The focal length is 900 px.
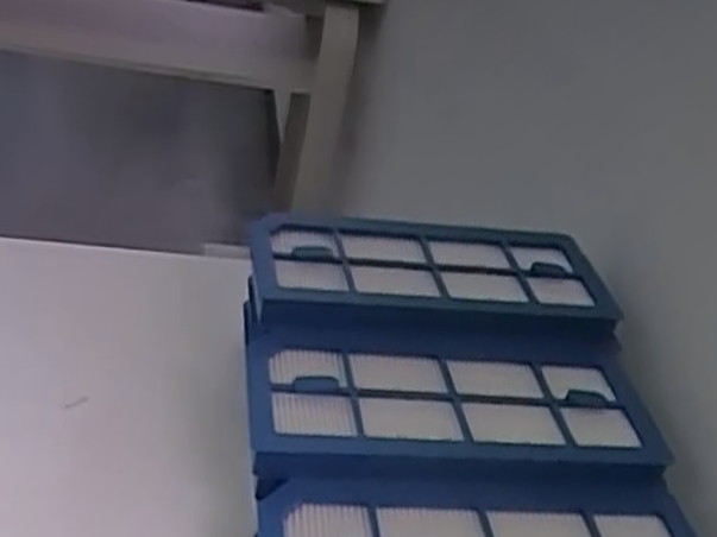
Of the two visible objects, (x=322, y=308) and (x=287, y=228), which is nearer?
(x=322, y=308)

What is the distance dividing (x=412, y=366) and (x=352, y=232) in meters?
0.10

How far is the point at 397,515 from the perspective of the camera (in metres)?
0.41

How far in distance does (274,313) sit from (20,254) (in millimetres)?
207

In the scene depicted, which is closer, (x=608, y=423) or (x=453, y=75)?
(x=608, y=423)

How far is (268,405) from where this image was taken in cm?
42.9

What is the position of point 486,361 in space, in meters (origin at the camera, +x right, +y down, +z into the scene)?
(0.069, 0.050, 0.483)

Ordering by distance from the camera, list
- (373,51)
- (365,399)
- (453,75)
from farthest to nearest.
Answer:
(373,51) → (453,75) → (365,399)

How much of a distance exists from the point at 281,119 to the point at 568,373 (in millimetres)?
1188

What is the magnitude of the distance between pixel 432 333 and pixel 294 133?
117.1 centimetres

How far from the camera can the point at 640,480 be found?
17.00 inches

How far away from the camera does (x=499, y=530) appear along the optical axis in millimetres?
418

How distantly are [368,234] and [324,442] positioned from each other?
0.17 m

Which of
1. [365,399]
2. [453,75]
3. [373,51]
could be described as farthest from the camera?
[373,51]

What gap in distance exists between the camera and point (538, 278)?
0.53 meters

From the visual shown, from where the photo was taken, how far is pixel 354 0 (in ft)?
4.39

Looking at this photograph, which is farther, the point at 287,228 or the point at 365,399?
the point at 287,228

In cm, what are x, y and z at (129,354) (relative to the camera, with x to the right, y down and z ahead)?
(-13.4, 5.0, 52.6)

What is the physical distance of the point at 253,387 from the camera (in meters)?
0.44

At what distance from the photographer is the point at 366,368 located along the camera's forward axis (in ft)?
1.54

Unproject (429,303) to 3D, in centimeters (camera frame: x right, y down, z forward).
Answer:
(3.8, 1.9, 47.7)

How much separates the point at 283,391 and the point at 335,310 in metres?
0.06

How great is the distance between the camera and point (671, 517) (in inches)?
17.09
